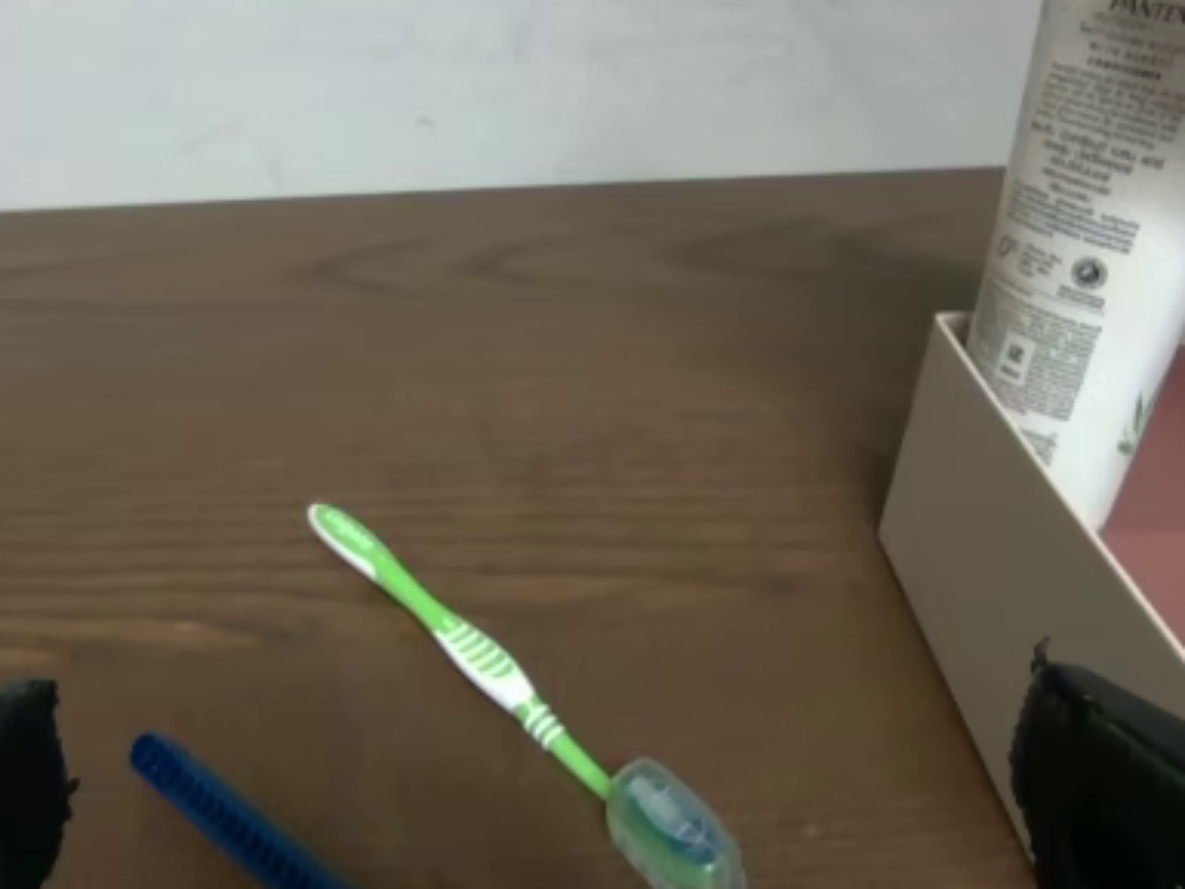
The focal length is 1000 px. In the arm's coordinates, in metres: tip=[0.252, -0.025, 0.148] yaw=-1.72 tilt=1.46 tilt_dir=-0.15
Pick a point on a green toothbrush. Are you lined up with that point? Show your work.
Green toothbrush: at (669, 832)
Going straight down, the gripper lands: below the picture
Error right in the picture ≈ 0.040 m
Error up in the picture ≈ 0.079 m
Picture right, in the arm's axes = (cos(yaw), sin(yaw)) = (cos(-1.72), sin(-1.72)) = (-0.149, -0.989)
Picture up, in the arm's axes = (-sin(yaw), cos(yaw)) = (0.989, -0.149)
Move = error right × picture right + error up × picture up = 0.040 × (-0.149, -0.989) + 0.079 × (0.989, -0.149) = (0.072, -0.051) m
New position = tip + move = (0.252, -0.025) + (0.072, -0.051) = (0.324, -0.076) m
Length of the move = √(0.072² + (-0.051)²) = 0.088 m
Lined up (within 0.02 m)? 0.088 ≥ 0.02, so no
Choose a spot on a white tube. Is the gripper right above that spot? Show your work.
White tube: at (1174, 56)
Going straight down, the gripper lands: below the picture
Error right in the picture ≈ 0.148 m
Error up in the picture ≈ 0.166 m
Picture right, in the arm's axes = (cos(yaw), sin(yaw)) = (cos(-1.72), sin(-1.72)) = (-0.149, -0.989)
Picture up, in the arm's axes = (-sin(yaw), cos(yaw)) = (0.989, -0.149)
Move = error right × picture right + error up × picture up = 0.148 × (-0.149, -0.989) + 0.166 × (0.989, -0.149) = (0.142, -0.171) m
New position = tip + move = (0.252, -0.025) + (0.142, -0.171) = (0.394, -0.196) m
Length of the move = √(0.142² + (-0.171)²) = 0.222 m
Lined up (within 0.02 m)? 0.222 ≥ 0.02, so no
